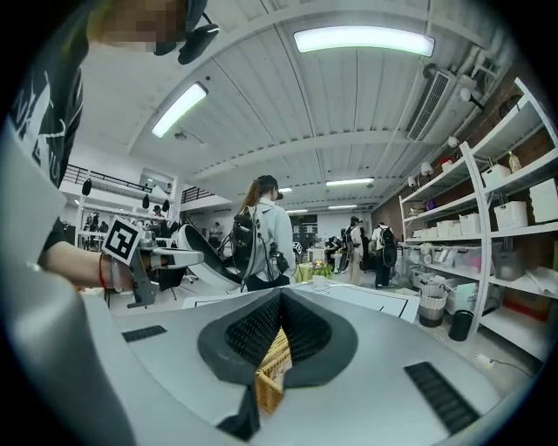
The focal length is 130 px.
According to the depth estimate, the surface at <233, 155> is 273 cm from the camera.
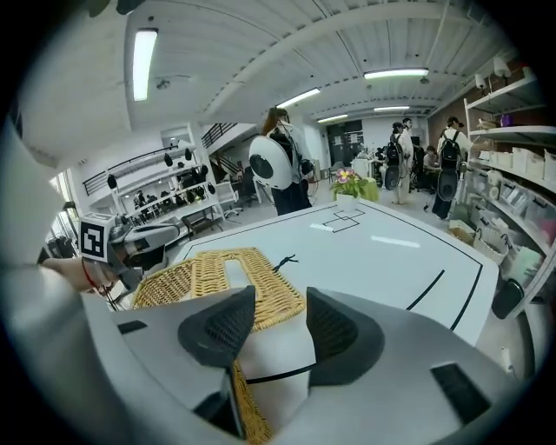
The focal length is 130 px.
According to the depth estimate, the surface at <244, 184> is 389 cm from the camera.
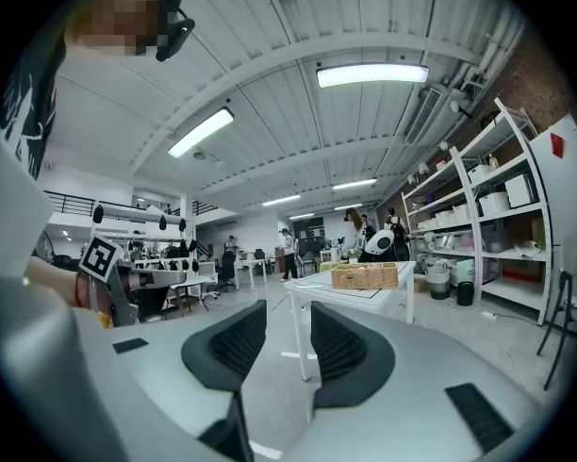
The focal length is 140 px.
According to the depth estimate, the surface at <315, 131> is 220 cm from the camera.
